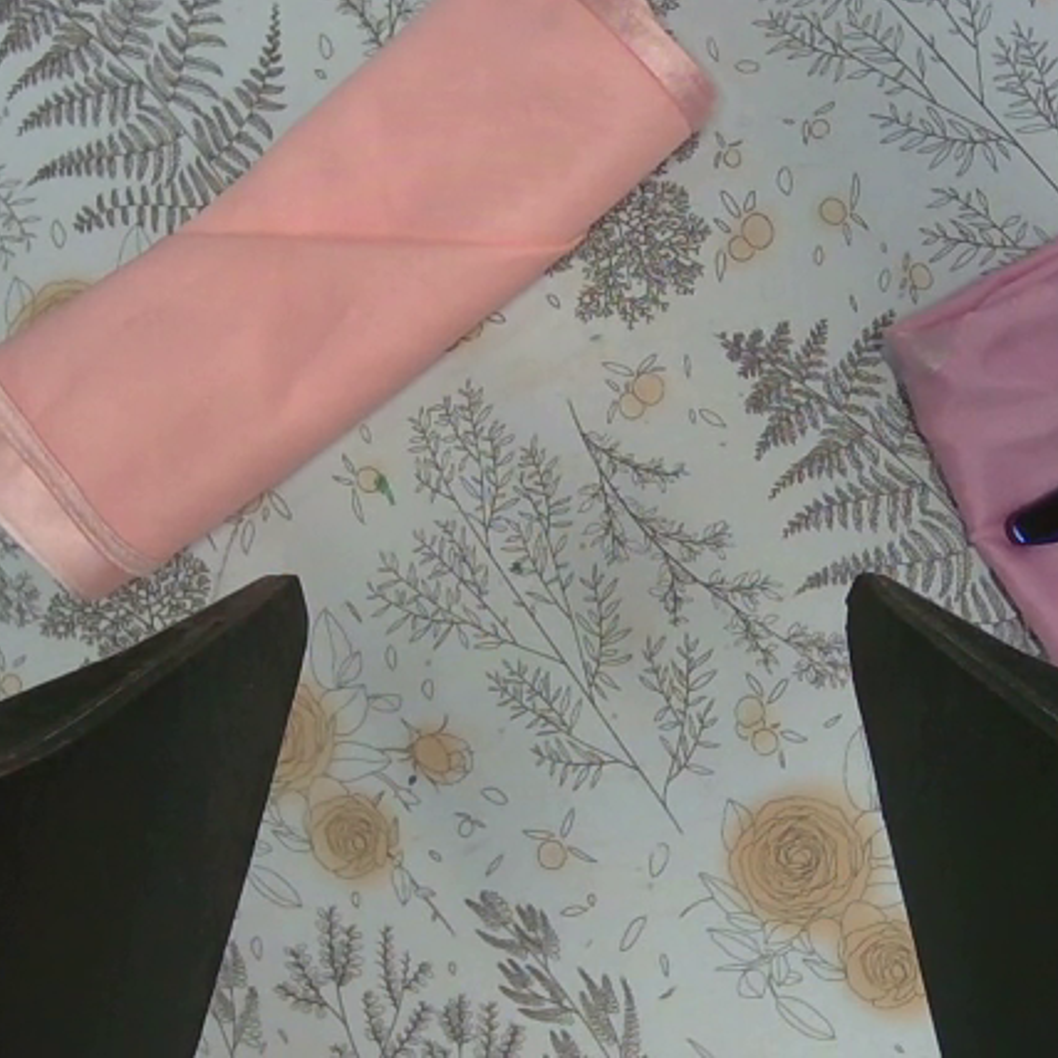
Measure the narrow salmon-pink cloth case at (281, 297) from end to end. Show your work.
True span ≈ 24.5 cm
Endpoints: (4, 525), (645, 1)
Span in the image = √((645 − 4)² + (525 − 1)²) = 828 px
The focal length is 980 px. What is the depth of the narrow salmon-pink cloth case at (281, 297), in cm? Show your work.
Depth = focal length × true span / span in the image = 980 × 24.5 / 828 = 29.0 cm
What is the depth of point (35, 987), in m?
0.078
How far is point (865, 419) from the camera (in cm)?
30.1
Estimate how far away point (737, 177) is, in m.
0.306
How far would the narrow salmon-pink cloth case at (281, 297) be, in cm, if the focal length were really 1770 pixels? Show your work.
Depth = focal length × true span / span in the image = 1770 × 24.5 / 828 = 52.4 cm
